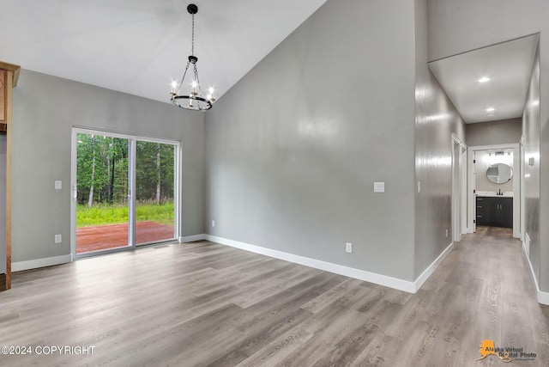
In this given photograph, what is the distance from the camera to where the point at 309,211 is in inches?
160

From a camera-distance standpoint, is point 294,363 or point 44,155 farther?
point 44,155

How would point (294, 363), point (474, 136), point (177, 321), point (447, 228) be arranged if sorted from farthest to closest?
point (474, 136) → point (447, 228) → point (177, 321) → point (294, 363)

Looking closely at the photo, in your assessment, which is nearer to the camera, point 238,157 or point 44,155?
point 44,155

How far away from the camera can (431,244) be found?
12.2 ft

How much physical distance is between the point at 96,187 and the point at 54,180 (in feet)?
2.00

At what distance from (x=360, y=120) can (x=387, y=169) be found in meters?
0.71

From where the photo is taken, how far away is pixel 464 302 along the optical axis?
2811 millimetres

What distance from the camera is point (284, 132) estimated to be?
14.4 ft

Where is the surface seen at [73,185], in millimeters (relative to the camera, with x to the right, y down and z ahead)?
(-3155, 27, 4293)

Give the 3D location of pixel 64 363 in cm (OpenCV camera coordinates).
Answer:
(-142, 122, 186)

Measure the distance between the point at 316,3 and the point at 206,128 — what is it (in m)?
3.22

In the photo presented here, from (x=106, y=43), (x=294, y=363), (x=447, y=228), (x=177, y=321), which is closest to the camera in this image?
(x=294, y=363)

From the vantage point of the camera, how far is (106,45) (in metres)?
3.74

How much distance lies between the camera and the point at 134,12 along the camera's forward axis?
3385 millimetres

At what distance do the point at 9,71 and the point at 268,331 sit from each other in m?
3.98

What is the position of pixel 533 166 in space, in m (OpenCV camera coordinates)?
(3.03, -0.20, 3.21)

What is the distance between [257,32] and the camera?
414 cm

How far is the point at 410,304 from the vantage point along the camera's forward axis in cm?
277

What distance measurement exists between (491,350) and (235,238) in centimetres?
397

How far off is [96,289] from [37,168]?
212cm

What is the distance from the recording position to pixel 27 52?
3561 mm

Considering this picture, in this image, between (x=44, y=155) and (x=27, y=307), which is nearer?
(x=27, y=307)
